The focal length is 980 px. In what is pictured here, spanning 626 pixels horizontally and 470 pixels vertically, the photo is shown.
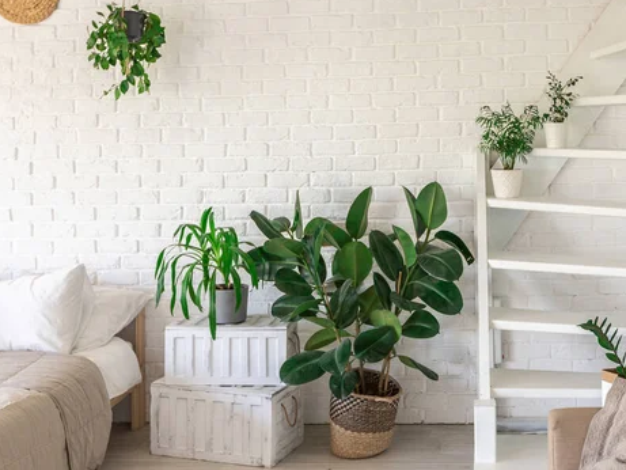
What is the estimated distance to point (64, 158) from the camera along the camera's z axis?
5155 mm

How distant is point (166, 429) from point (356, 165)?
64.4 inches

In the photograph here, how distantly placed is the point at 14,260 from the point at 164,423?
131cm

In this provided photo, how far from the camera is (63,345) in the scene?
14.9 feet

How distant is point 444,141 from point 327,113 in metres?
0.61

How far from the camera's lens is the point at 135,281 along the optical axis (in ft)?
17.0

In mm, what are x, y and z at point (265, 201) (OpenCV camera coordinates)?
(-248, -173, 5086)

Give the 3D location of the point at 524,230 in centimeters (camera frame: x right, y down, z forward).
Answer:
(108, -2, 503)

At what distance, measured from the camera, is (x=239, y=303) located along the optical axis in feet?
15.3

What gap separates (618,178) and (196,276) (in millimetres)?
2221

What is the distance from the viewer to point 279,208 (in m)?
5.08

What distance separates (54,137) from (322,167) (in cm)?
143

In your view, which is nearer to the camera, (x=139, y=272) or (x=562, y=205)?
(x=562, y=205)

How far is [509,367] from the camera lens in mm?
5065

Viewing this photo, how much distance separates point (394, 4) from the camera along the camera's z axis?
4.97 meters

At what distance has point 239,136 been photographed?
5085mm

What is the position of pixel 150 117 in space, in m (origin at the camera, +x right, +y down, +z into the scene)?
(-0.85, -0.62, 5.10)

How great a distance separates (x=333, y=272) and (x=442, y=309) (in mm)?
533

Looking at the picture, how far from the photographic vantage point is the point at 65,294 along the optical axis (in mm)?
4673

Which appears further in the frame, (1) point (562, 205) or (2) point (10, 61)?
(2) point (10, 61)
